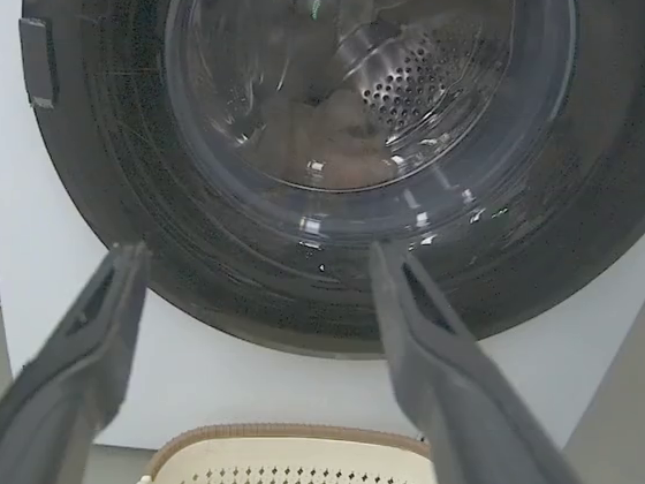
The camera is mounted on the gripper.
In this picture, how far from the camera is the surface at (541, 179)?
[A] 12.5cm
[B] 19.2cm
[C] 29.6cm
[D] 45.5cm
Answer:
D
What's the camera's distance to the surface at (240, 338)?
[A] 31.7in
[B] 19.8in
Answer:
B
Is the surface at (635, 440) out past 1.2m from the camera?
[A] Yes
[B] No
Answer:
B
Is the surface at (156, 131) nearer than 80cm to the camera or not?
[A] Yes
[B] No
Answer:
A
